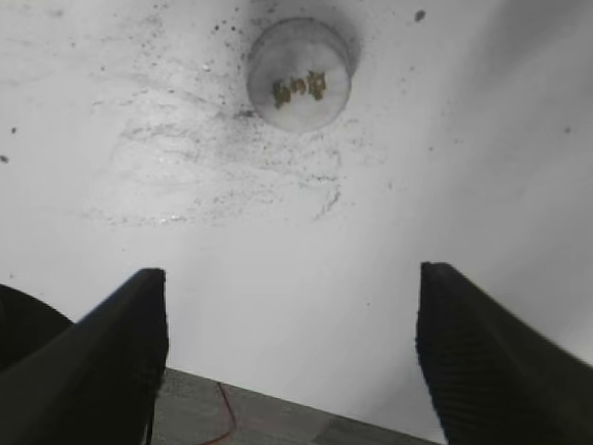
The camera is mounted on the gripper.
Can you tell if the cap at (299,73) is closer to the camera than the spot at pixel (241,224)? Yes.
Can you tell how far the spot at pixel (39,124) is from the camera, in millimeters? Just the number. 160
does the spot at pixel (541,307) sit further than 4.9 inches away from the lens Yes.
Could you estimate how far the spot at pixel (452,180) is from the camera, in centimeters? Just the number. 16.4
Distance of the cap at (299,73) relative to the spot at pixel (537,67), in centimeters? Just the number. 6.6
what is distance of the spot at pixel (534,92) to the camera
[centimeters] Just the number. 14.2
